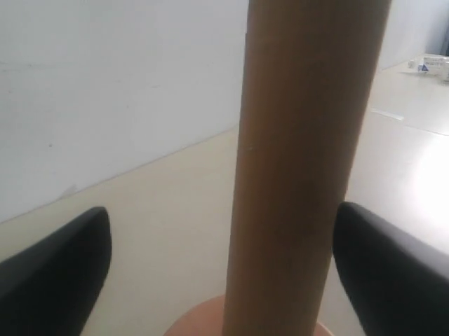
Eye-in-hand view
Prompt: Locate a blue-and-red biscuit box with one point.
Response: This image doesn't seem to have a blue-and-red biscuit box in it.

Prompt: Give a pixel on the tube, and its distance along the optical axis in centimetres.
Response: column 305, row 168, 12.7 centimetres

